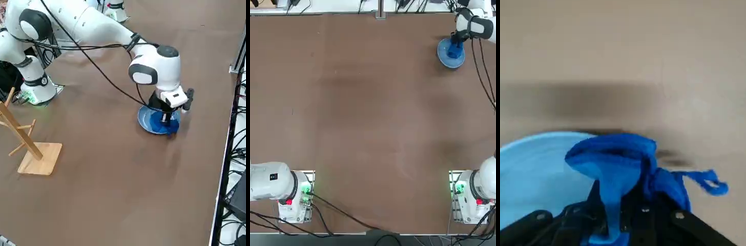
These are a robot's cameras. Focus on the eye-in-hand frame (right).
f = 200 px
the plastic plate at (521, 179) range from camera (m):
0.175
estimated depth of the blue cloth at (619, 161) (m):
0.126
camera-to-point (703, 21) distance (m):
0.165
farther of point (610, 149) and point (502, 71):
point (502, 71)
depth at point (635, 130) (m):
0.175
